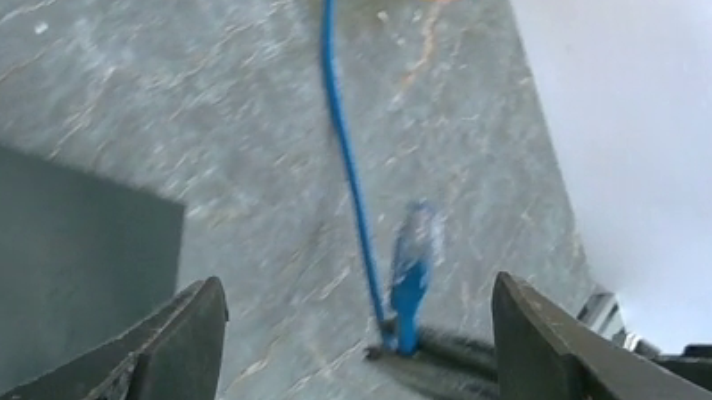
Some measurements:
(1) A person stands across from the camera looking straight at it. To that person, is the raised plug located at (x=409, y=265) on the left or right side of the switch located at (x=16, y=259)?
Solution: Left
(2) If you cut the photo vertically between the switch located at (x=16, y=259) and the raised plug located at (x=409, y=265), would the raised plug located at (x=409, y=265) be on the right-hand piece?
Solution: Yes
